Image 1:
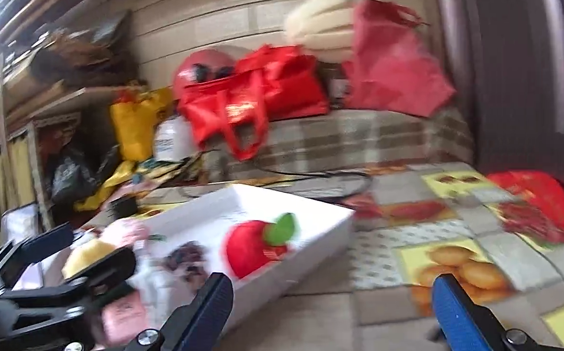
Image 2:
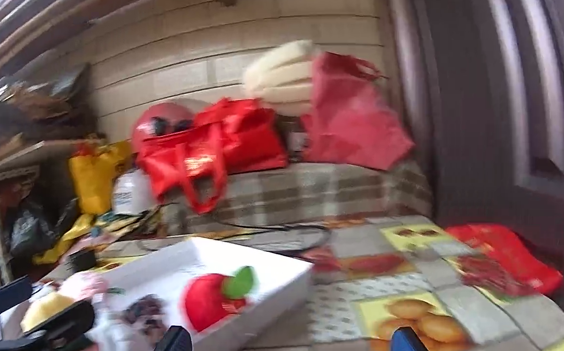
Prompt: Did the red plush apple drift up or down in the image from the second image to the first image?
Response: up

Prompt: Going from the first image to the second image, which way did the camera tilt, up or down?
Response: up

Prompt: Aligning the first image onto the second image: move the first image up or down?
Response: down

